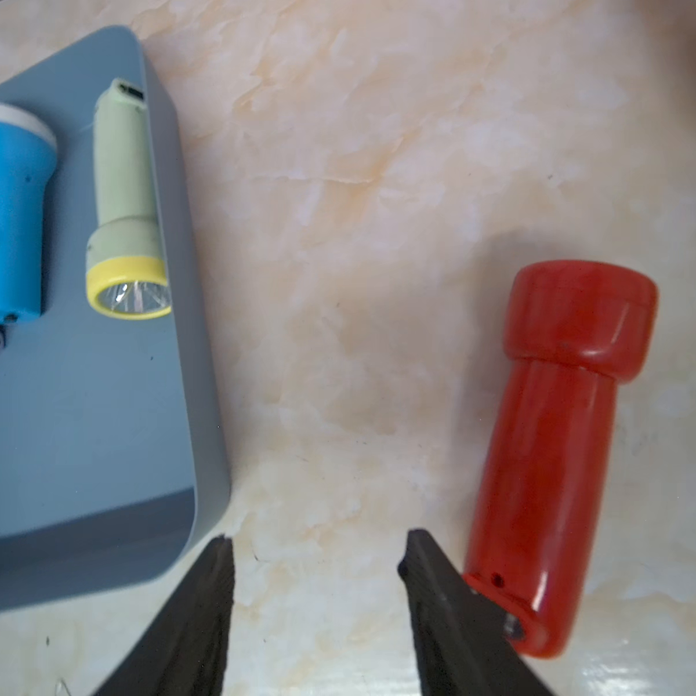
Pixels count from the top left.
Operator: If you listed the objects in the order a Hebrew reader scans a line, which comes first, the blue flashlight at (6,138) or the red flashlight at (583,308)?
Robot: The red flashlight
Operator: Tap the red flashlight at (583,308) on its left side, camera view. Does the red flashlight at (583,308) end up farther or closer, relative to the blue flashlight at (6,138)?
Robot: Farther
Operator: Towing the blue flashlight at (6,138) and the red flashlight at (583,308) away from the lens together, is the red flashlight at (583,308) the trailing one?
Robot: Yes
